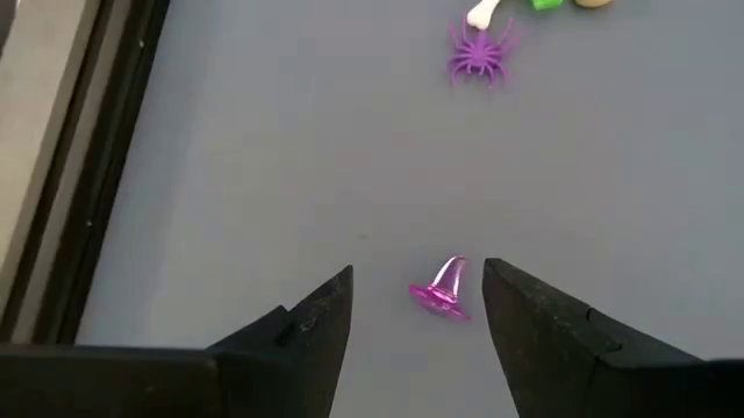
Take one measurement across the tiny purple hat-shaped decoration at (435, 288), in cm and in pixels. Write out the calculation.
Physical span ≈ 1.8 cm
Endpoints: (409, 290), (458, 288)
Span in pixels = √((458 - 409)² + (290 - 288)²) = 49 px
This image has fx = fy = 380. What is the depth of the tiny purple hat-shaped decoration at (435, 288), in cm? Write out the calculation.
Depth = focal length × physical span / span in pixels = 380 × 1.8 / 49 = 14.0 cm
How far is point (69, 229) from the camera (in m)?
0.14
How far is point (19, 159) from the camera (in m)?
0.14
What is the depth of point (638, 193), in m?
0.14
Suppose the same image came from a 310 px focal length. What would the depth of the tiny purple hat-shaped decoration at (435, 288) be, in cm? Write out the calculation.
Depth = focal length × physical span / span in pixels = 310 × 1.8 / 49 = 11.4 cm
